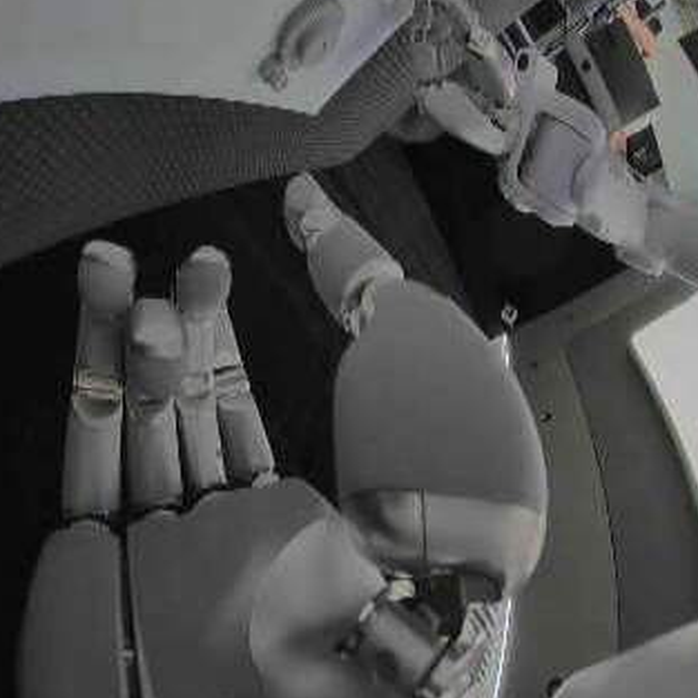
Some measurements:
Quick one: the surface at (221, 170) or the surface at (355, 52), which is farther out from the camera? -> surface at (221, 170)
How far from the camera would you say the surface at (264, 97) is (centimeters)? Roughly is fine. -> 23
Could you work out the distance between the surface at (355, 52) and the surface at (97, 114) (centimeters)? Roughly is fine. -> 27
